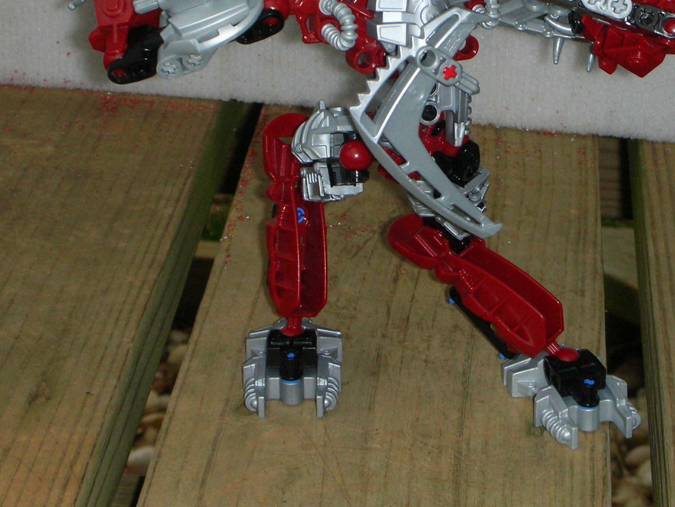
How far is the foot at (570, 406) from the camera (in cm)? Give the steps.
Edges: (504, 384), (626, 384)
True span ≈ 4.0 cm
Apparent span = 626 - 504 = 122 px
Focal length ≈ 2340 px
Depth = focal length × true span / apparent span = 2340 × 4.0 / 122 = 76.7 cm
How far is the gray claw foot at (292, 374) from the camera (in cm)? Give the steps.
Edges: (242, 367), (340, 367)
True span ≈ 3.2 cm
Apparent span = 340 - 242 = 98 px
Depth = focal length × true span / apparent span = 2340 × 3.2 / 98 = 76.4 cm
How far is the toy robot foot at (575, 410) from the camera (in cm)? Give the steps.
Edges: (505, 384), (626, 384)
True span ≈ 4.0 cm
Apparent span = 626 - 505 = 121 px
Depth = focal length × true span / apparent span = 2340 × 4.0 / 121 = 77.4 cm
